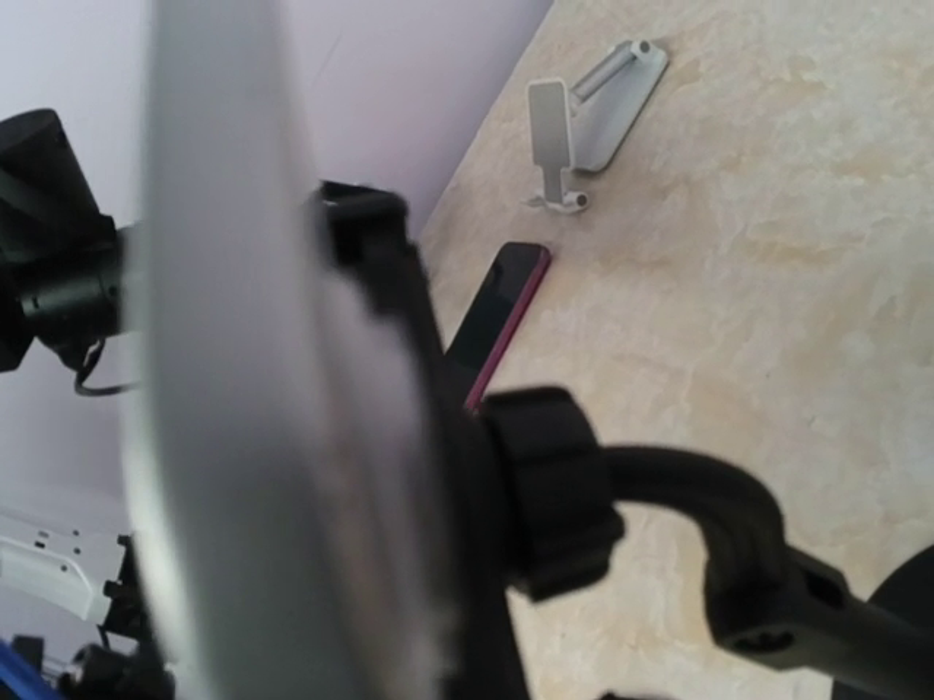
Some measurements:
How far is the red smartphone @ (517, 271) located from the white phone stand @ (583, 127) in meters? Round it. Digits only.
0.13
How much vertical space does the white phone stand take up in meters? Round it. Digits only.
0.06
